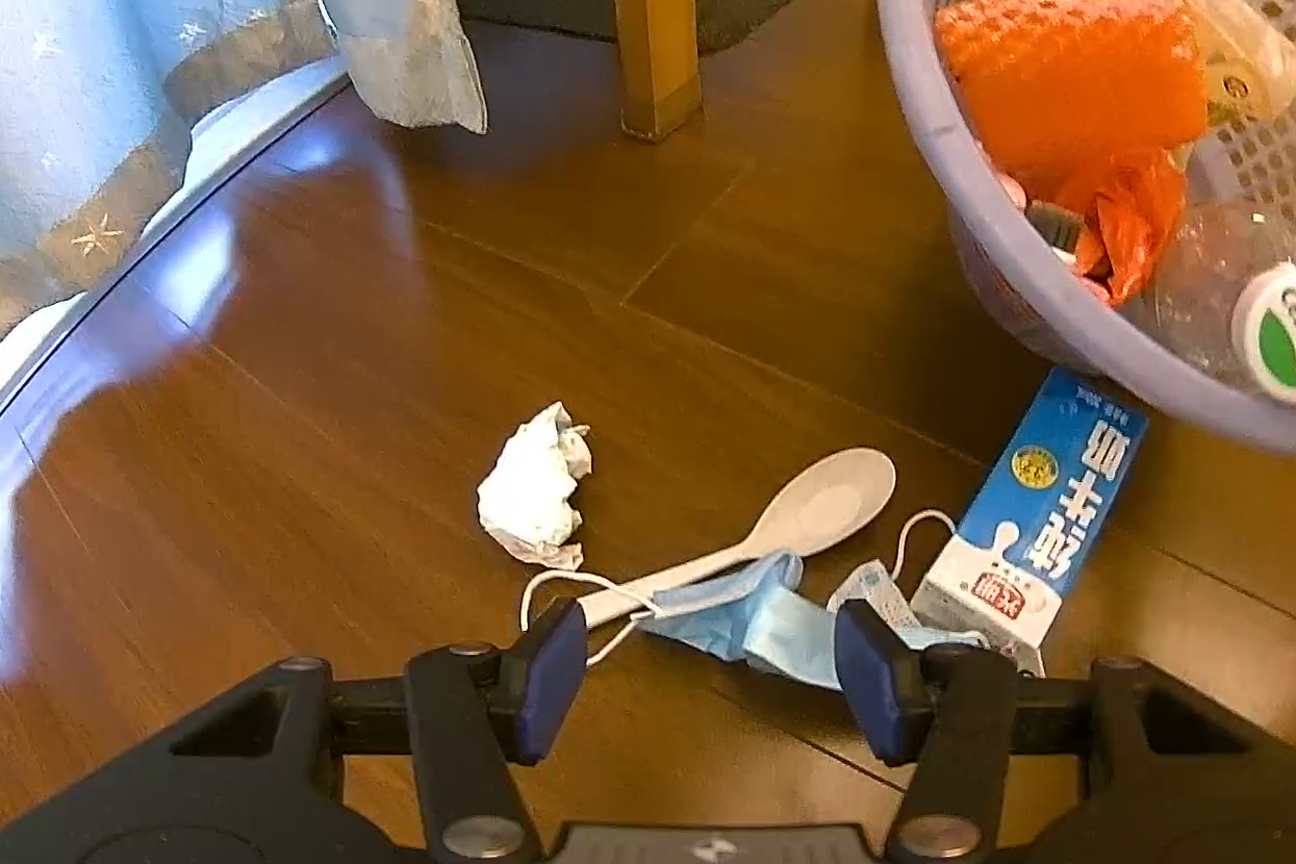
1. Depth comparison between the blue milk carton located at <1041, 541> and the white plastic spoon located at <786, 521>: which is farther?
It's the white plastic spoon.
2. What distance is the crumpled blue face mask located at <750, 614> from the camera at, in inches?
That's 9.3 inches.
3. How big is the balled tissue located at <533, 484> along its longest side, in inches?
It comes to about 2.4 inches.
